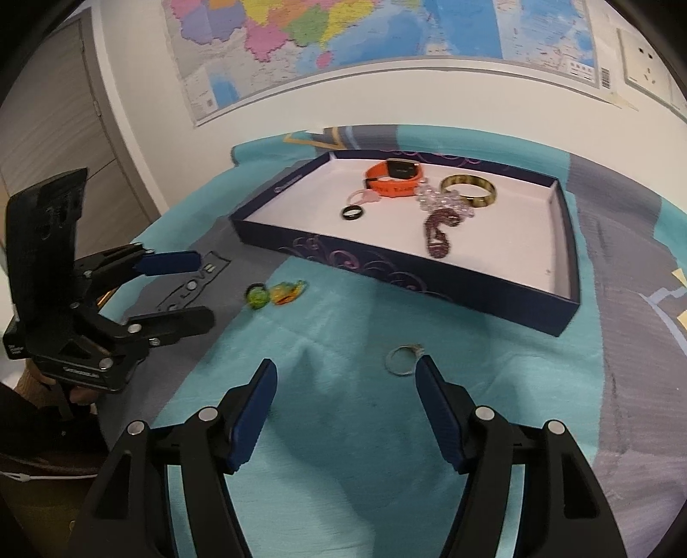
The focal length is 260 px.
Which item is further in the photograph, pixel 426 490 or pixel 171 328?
pixel 171 328

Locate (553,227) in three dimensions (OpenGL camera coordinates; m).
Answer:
(0.197, 0.065, -0.184)

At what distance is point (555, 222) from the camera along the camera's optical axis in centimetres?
18.0

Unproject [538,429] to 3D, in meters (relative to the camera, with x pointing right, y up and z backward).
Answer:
(0.065, -0.045, -0.062)

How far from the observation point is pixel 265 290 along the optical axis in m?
0.200

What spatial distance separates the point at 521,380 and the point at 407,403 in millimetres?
64

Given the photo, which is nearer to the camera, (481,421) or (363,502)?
(481,421)

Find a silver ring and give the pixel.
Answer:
(404,359)

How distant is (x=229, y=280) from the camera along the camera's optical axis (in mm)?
226

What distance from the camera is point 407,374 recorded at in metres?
0.134

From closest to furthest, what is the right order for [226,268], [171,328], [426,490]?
[426,490], [171,328], [226,268]

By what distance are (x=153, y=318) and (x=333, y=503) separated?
0.438 feet

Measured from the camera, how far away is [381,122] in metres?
0.354

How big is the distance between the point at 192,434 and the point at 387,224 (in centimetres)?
21.6

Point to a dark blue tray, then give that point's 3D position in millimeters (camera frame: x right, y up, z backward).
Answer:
[411, 279], at (42, 11, -163)

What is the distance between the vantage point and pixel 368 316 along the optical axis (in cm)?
16.7

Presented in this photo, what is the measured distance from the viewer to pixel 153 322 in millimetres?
118

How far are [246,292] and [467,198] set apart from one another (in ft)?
0.713

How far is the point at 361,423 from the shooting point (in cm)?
12.1
